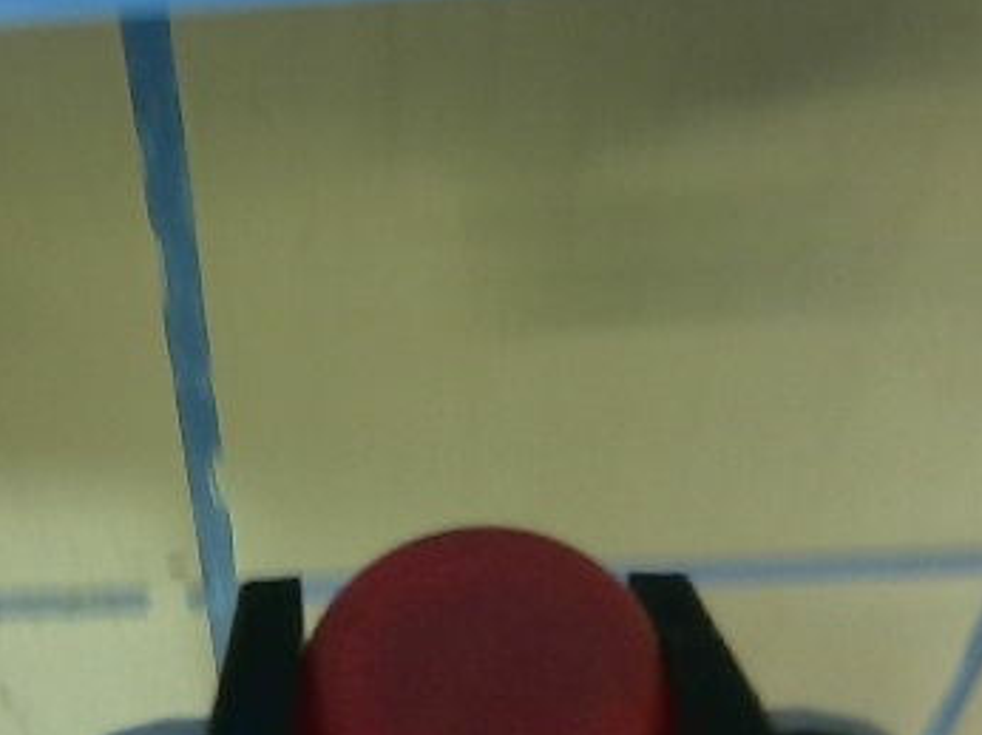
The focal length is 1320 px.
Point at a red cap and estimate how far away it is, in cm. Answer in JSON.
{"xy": [481, 676], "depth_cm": 12.7}
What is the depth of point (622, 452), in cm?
35.5
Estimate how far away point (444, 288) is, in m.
0.315
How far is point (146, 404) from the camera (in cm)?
33.7
